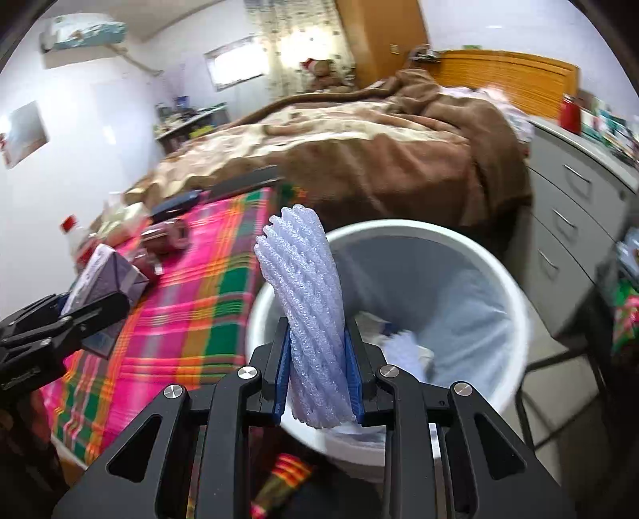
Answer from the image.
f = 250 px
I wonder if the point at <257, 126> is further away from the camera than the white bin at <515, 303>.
Yes

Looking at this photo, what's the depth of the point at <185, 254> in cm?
Approximately 33.4 cm

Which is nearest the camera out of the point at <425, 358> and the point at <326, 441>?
The point at <326, 441>

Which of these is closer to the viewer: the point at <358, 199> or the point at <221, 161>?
The point at <358, 199>

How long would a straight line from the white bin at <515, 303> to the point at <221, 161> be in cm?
Approximately 96.8 cm

